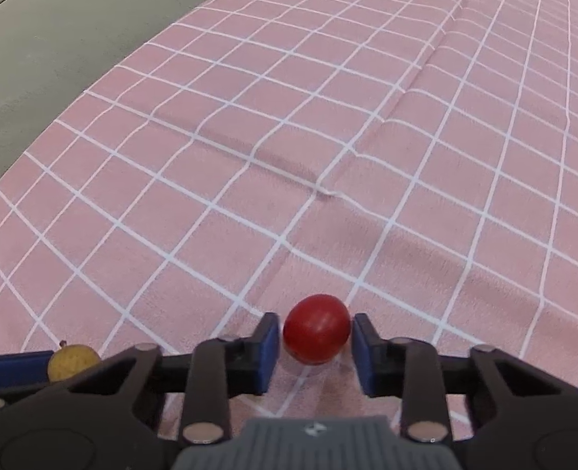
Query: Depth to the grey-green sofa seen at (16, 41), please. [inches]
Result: 14.4 inches.
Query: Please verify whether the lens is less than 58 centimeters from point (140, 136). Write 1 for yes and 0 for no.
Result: 1
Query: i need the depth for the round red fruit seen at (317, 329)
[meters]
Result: 0.153 meters.
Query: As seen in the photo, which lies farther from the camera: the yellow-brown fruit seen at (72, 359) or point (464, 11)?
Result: Point (464, 11).
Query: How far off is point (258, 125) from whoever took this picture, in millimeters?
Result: 245 millimeters.
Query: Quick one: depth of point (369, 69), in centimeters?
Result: 27.1 centimeters.
